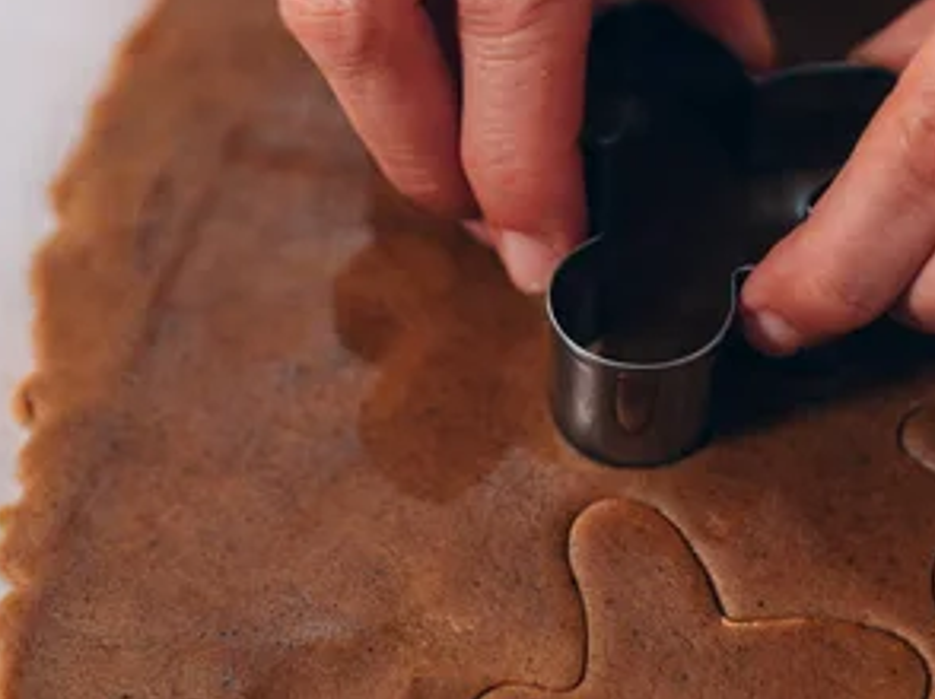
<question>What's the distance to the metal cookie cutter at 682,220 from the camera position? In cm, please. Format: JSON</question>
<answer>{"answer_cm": 38.8}</answer>
